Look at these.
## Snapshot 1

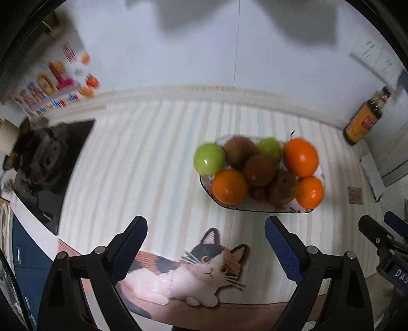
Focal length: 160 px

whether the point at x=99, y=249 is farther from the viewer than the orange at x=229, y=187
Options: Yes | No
No
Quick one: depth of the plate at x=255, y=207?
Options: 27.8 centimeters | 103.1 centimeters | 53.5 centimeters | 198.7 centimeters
27.8 centimeters
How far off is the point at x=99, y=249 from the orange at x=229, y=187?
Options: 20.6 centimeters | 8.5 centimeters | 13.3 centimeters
20.6 centimeters
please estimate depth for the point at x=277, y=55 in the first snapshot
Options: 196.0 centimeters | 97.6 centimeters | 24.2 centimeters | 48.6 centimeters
24.2 centimeters
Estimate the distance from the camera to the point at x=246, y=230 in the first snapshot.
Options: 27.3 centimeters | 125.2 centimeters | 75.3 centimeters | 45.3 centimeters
27.3 centimeters
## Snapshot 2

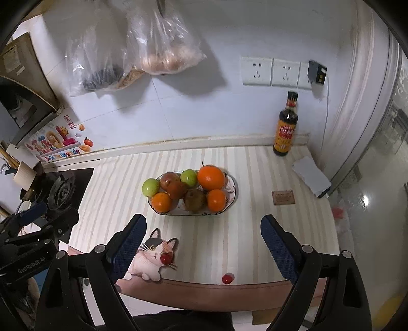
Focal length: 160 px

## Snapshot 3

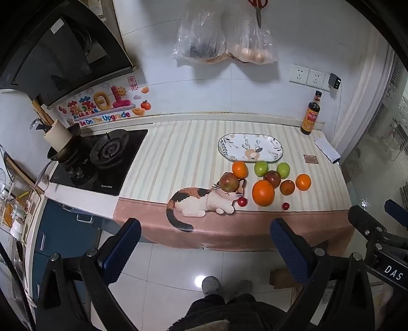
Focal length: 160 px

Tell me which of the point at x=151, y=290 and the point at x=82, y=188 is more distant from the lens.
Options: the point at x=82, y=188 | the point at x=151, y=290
the point at x=151, y=290
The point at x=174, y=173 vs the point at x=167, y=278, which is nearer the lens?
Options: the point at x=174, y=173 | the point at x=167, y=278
the point at x=174, y=173
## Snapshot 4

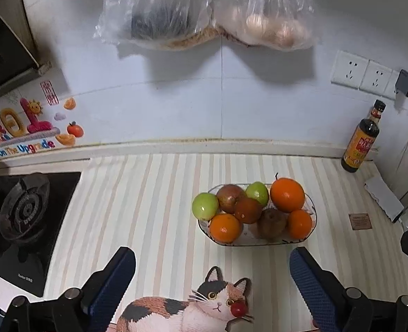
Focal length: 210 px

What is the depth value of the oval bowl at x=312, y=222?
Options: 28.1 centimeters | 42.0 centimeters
42.0 centimeters
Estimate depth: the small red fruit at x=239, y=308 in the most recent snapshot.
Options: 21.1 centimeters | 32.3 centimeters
32.3 centimeters
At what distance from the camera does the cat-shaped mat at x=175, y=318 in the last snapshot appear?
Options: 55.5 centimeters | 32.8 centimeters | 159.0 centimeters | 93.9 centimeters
32.8 centimeters
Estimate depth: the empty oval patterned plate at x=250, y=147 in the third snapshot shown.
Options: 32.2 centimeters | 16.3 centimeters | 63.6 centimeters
63.6 centimeters
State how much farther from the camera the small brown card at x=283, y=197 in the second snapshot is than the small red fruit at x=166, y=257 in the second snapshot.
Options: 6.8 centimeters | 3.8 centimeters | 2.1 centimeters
6.8 centimeters
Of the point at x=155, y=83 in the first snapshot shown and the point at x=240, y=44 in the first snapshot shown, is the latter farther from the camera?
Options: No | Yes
No
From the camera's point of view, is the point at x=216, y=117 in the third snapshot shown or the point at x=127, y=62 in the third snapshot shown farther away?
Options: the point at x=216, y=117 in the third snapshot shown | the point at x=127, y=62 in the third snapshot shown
the point at x=216, y=117 in the third snapshot shown
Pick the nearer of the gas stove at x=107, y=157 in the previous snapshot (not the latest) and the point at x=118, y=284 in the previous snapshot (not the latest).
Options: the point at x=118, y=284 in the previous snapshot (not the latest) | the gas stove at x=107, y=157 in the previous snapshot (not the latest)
the gas stove at x=107, y=157 in the previous snapshot (not the latest)
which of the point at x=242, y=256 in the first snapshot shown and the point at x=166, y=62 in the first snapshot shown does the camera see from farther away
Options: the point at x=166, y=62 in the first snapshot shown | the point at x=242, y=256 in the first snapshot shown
the point at x=166, y=62 in the first snapshot shown
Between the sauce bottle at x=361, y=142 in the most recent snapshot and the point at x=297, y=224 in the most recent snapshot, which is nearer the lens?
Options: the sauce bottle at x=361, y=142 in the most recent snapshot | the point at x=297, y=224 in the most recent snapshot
the point at x=297, y=224 in the most recent snapshot
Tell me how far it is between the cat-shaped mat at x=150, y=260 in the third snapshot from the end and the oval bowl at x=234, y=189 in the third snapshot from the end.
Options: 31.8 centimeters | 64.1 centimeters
31.8 centimeters
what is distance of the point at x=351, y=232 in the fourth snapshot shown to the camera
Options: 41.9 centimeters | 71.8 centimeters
41.9 centimeters
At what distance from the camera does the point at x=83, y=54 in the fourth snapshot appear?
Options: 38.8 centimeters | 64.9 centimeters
38.8 centimeters
